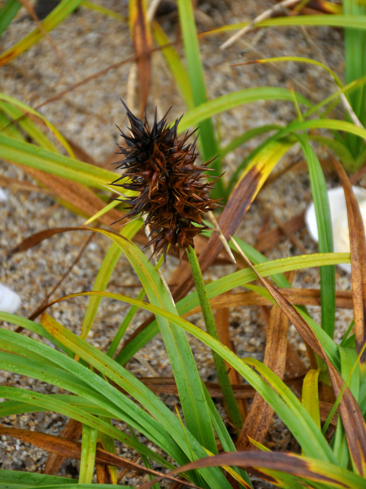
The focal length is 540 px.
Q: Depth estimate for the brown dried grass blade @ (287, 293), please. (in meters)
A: Maybe 0.219m.
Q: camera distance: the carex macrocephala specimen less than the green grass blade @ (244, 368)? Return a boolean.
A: True
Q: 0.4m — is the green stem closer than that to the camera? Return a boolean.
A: True
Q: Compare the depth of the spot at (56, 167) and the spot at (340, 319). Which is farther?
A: The spot at (340, 319) is more distant.
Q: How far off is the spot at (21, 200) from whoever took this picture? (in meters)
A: About 0.298m from the camera.
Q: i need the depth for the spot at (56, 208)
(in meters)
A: Looks like 0.299m.
